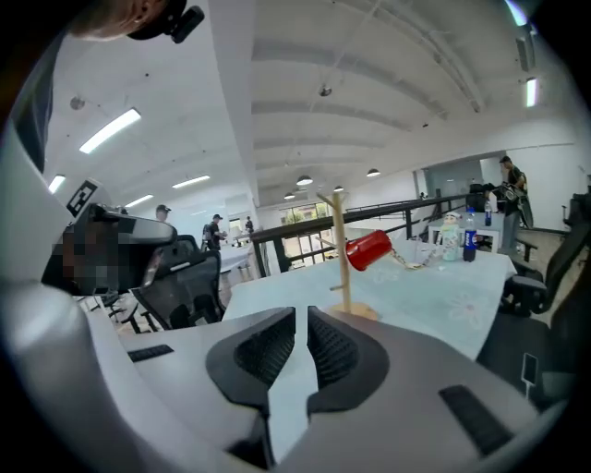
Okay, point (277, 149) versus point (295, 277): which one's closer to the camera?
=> Point (295, 277)
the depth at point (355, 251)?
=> About 27 centimetres
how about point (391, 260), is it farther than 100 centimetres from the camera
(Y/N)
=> N
